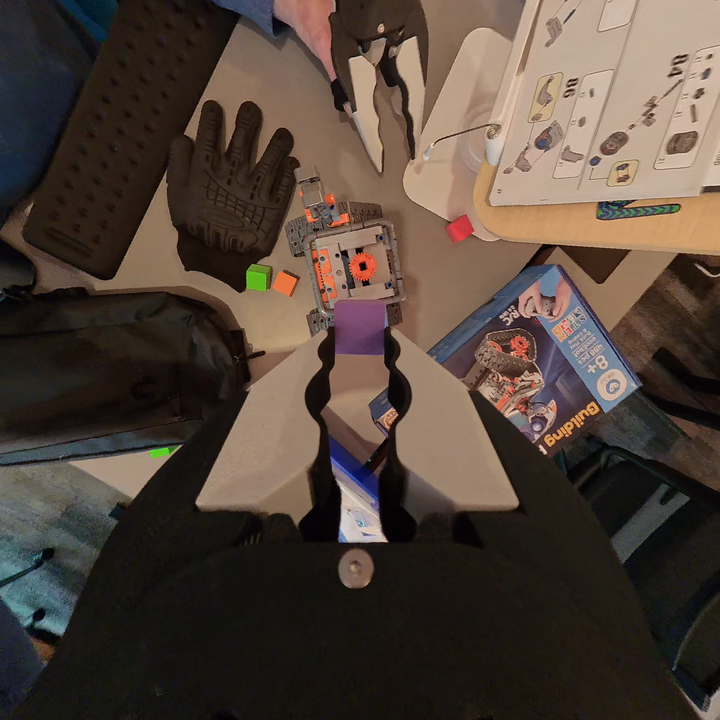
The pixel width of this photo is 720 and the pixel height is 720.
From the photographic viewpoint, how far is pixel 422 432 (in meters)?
0.08

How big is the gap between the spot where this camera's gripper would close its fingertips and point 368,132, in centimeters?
29.5

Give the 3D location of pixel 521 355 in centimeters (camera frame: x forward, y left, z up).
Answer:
(40.9, -21.9, 0.6)

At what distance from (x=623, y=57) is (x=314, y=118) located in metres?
0.32

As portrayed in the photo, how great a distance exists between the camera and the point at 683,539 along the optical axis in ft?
2.98

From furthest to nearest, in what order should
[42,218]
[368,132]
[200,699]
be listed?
[42,218] → [368,132] → [200,699]

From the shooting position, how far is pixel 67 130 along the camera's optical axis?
34.9 centimetres

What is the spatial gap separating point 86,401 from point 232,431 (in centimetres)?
41.4

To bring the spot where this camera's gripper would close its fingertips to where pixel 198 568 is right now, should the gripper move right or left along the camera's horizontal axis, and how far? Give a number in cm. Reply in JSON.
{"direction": "left", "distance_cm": 2.7}

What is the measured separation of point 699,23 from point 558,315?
10.66 inches

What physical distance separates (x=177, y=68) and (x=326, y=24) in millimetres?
187

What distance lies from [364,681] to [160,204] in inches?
19.79

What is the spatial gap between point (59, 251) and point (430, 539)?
0.53m

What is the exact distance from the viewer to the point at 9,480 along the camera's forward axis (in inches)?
58.75

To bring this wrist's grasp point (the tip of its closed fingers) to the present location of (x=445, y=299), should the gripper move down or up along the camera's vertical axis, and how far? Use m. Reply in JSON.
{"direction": "up", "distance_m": 0.075}

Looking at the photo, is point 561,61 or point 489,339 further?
point 489,339

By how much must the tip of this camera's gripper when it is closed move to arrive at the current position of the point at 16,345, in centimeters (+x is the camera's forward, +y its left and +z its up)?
(18.0, 37.8, 0.1)

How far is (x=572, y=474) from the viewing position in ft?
4.53

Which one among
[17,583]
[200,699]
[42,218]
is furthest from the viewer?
[17,583]

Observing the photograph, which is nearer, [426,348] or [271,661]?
[271,661]

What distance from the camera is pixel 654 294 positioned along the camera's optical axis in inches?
62.92

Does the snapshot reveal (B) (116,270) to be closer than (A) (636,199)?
No

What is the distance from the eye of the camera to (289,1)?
0.31 meters

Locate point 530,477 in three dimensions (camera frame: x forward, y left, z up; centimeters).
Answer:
(6.8, -3.9, -2.7)

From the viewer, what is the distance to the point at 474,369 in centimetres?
40.7

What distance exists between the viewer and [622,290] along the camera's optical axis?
46.6cm

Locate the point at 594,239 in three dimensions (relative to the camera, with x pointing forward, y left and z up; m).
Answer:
(0.221, -0.171, 0.088)
